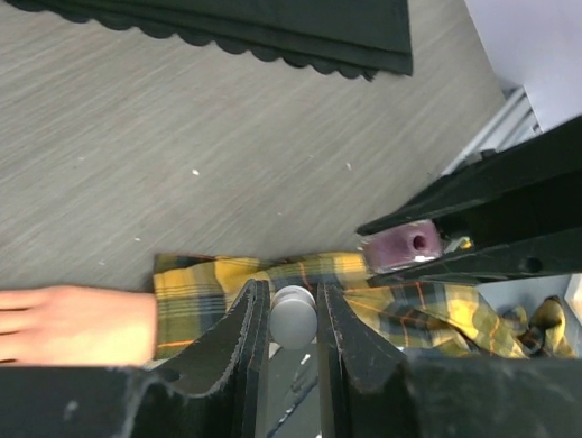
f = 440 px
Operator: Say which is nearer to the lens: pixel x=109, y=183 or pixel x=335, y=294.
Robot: That's pixel x=335, y=294.
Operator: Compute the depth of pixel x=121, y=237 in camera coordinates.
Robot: I'd estimate 37.0 cm.
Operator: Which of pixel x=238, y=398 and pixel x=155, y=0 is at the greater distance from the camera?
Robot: Pixel x=155, y=0 is further.
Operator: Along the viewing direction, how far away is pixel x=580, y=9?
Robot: That's 59.3 cm.
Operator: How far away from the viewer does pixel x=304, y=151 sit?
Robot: It's roughly 47.7 cm from the lens.
